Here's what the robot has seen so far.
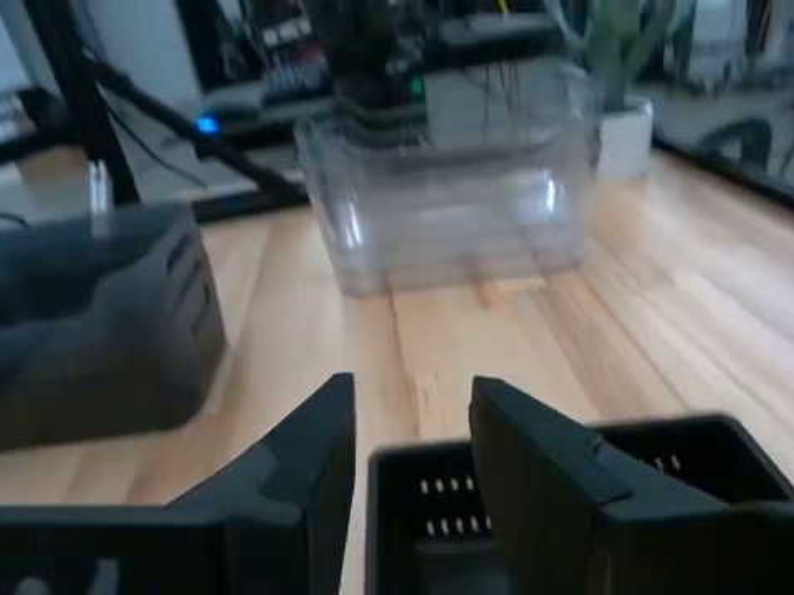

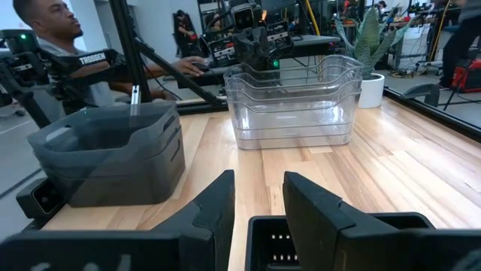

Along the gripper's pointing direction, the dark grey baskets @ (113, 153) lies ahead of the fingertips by 20.5 centimetres.
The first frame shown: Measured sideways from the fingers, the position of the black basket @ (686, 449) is 12.5 centimetres right.
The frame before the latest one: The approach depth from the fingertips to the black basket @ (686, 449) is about 9.4 centimetres.
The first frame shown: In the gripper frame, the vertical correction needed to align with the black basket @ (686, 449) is 8.3 centimetres down.
